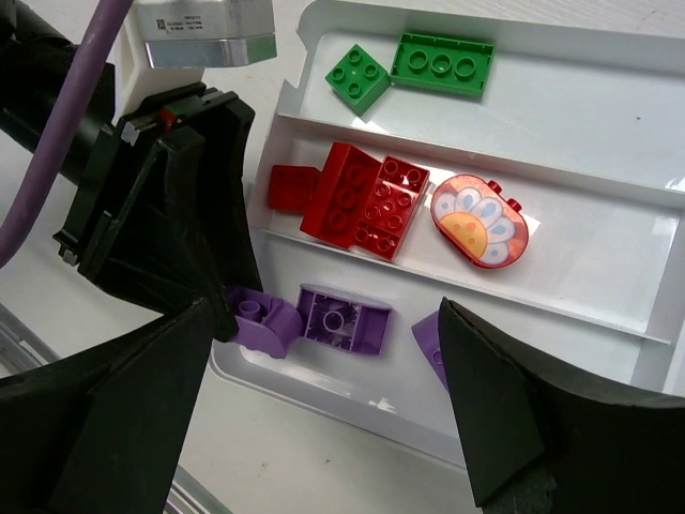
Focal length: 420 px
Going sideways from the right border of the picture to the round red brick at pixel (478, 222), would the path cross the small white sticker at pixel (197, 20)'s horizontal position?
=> no
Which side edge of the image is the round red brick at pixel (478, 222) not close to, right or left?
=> left
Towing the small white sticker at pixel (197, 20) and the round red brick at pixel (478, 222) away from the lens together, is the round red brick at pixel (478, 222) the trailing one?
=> no
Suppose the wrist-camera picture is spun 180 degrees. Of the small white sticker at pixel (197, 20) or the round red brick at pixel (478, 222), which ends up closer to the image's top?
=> the round red brick
